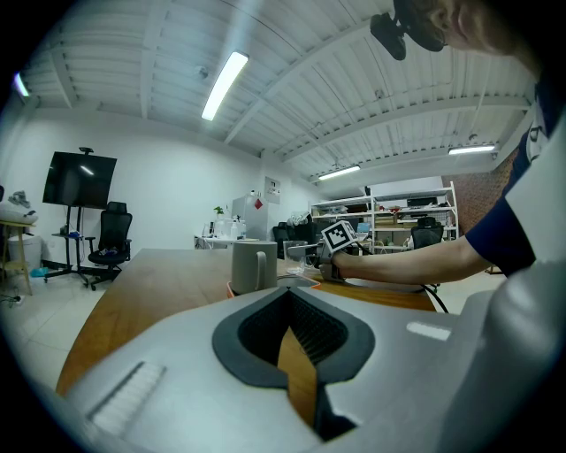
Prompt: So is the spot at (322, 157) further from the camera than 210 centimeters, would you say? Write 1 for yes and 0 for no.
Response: 1

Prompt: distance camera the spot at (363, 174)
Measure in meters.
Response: 3.810 meters

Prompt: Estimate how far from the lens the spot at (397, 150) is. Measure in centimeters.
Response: 254.9 centimeters

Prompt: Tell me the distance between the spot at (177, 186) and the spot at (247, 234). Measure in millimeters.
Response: 1540 millimeters

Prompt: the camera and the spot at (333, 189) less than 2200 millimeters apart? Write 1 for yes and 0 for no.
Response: 0

